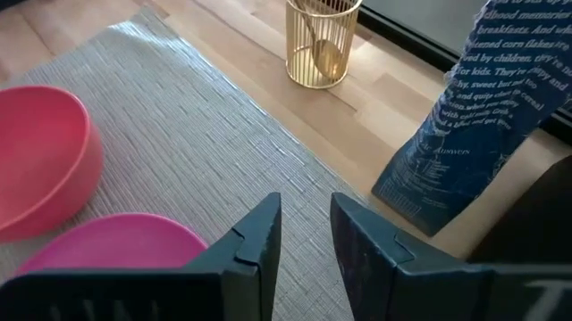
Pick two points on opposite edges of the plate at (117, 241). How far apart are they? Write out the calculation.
True size ≈ 13.2 cm
Edges: (46, 245), (199, 237)
Apparent size = √((199 - 46)² + (245 - 237)²) = 153 px
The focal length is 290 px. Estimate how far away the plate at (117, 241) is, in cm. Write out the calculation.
Depth = focal length · true size / apparent size = 290 · 13.2 / 153 = 25.0 cm
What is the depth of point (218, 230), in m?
0.276
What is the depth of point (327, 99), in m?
0.355
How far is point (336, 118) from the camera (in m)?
0.340
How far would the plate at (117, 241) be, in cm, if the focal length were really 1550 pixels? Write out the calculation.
Depth = focal length · true size / apparent size = 1550 · 13.2 / 153 = 133.7 cm
